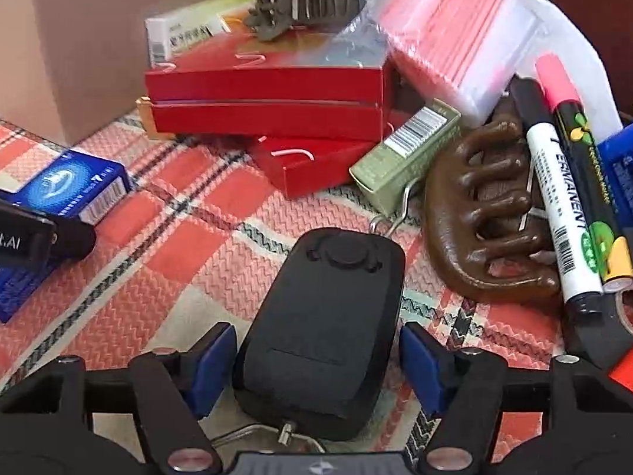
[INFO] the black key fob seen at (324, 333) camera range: 12.8 centimetres
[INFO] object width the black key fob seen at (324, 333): 4.3 centimetres
